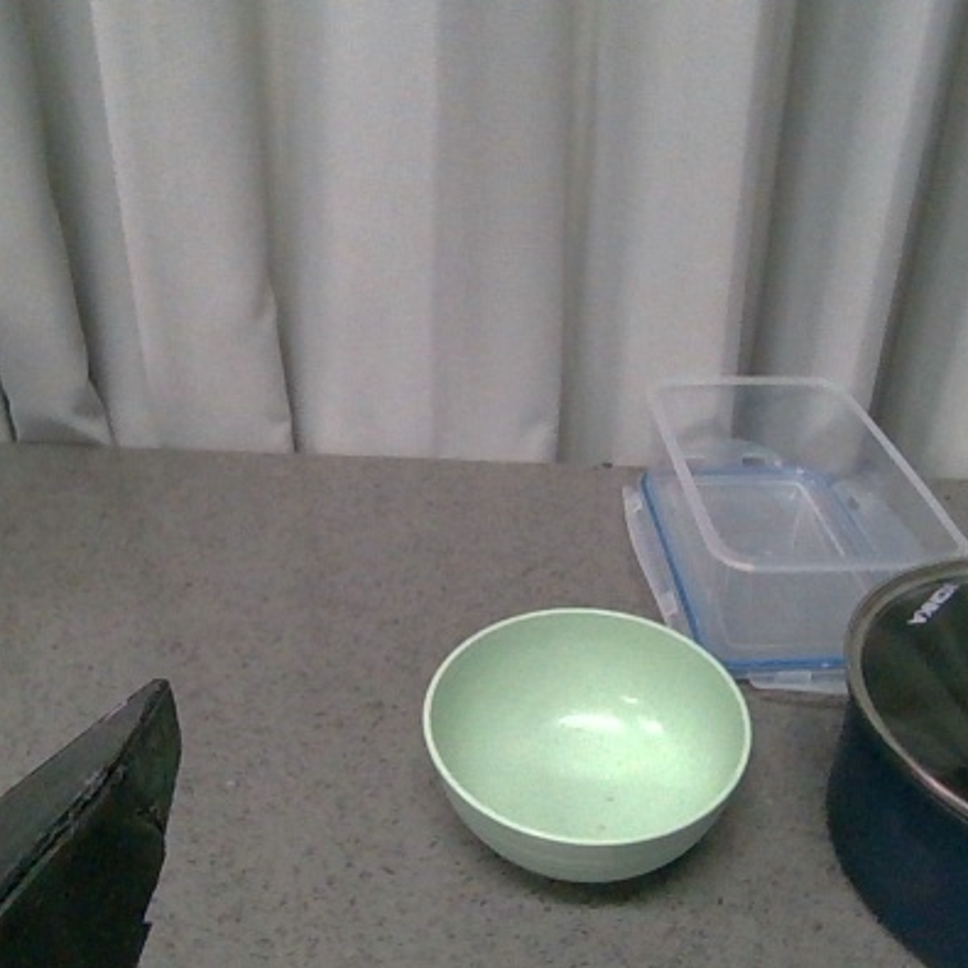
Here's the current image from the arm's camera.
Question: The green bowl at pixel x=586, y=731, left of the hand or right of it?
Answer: right

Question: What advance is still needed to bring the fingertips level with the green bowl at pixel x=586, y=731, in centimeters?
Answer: around 26.4 cm

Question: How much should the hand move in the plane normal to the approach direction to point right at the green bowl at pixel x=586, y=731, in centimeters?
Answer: right: 4.1 cm; down: 26.1 cm

